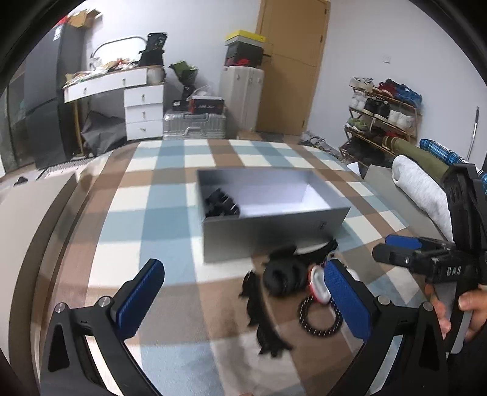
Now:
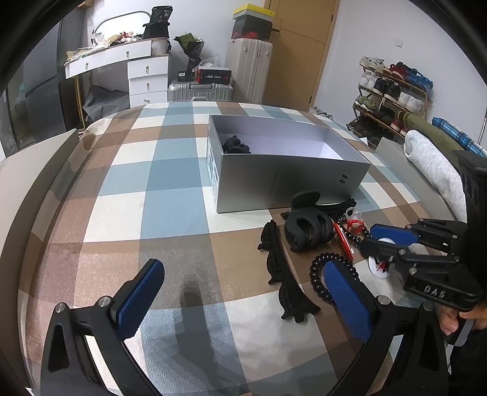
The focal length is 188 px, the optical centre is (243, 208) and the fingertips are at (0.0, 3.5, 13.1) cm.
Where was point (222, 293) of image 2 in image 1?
[208, 333]
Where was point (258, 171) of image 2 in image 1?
[238, 231]
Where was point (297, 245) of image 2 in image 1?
[273, 293]
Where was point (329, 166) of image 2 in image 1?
[306, 217]
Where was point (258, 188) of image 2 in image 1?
[239, 242]
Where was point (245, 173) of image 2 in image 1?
[226, 233]
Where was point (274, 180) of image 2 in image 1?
[253, 236]
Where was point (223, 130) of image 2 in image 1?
[209, 183]
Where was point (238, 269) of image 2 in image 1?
[222, 313]
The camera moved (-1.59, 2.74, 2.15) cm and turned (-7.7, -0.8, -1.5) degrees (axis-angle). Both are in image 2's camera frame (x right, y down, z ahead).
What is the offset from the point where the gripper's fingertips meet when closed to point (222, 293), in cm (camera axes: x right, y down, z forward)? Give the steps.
Match in image 1: (208, 333)
Lens distortion: too large to triangulate
Depth ≈ 12.6 cm
Right of the camera ≈ -1.6 cm
Down from the camera ≈ 6.2 cm
From the fingertips = (right, down, depth) − fingertips = (-1.6, 6.2, 12.6) − (0.0, 3.5, 13.1) = (-1.6, 2.7, -0.5) cm
Between the fingers? no
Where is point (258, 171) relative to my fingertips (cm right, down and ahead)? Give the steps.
Match in image 1: (238, 231)
Lens distortion: small
Without the rotation = (238, 231) rotated by (7.7, 0.8, 1.5) degrees = (240, 206)
Shift in y = 206 − 171 = 35 px
Pixels from centre = 206 − 208 = -2 px
Depth = (focal length × move down − pixels from centre × move ahead) ÷ shift = (188 × 2.74 − (-2) × 2.15) ÷ 35 = (515.12 − (-4.3)) ÷ 35 = 519.42 ÷ 35 = 14.8 cm
Right of the camera = (x − centre x) × depth ÷ focal length = (258 − 243) × 14.8 ÷ 188 = 1.2 cm
Down from the camera = (y − centre y) × depth ÷ focal length = (171 − 208) × 14.8 ÷ 188 = -2.9 cm
From the fingertips = (right, down, depth) − fingertips = (1.2, -2.9, 14.8) − (0.0, 3.5, 13.1) = (1.2, -6.4, 1.7) cm
Between the fingers? no
